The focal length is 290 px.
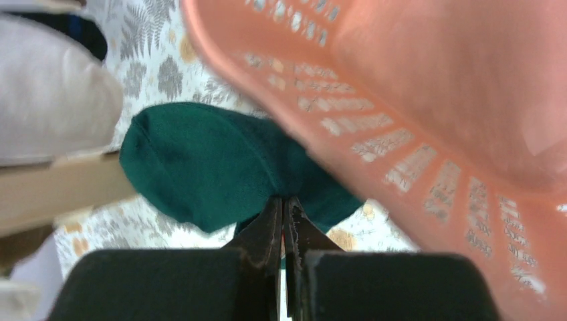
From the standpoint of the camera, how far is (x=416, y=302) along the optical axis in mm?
30

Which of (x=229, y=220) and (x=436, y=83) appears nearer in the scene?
(x=229, y=220)

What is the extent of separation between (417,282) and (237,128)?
0.13 meters

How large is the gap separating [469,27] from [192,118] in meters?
0.23

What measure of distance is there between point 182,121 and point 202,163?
2.6 centimetres

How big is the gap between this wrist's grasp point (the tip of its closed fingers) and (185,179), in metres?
0.07

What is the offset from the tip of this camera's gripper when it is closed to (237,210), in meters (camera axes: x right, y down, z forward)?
(-0.027, 0.008, 0.014)

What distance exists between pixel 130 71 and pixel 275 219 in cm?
48.3

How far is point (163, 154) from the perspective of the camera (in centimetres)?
17.8

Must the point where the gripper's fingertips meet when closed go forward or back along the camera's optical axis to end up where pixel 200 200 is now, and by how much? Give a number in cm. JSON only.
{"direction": "forward", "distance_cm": 2.7}

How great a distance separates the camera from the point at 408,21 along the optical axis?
0.839 feet

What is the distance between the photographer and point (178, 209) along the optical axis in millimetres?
184

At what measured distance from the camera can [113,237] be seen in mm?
574

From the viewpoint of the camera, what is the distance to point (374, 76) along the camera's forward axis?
27.5cm

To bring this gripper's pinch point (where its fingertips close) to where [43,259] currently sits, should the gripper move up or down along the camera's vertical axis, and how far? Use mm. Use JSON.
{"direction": "down", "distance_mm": 226}

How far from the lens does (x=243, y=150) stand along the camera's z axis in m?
0.15

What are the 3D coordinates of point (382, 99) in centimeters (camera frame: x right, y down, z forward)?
(9.1, -6.1, 27.3)

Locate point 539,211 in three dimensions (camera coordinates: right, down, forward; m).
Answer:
(0.188, 0.036, 0.213)

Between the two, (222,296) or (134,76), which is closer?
(222,296)

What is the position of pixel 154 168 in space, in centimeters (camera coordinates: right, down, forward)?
(-8.4, 0.3, 18.3)

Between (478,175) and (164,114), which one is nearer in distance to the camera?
(164,114)

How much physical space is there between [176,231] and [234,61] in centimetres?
37.8

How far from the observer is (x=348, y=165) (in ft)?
0.45

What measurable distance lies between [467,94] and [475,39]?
0.04 metres

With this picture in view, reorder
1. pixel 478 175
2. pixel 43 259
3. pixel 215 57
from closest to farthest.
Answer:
pixel 215 57, pixel 478 175, pixel 43 259

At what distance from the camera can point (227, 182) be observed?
16.4 cm

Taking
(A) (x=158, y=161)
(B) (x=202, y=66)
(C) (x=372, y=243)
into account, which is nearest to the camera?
(A) (x=158, y=161)
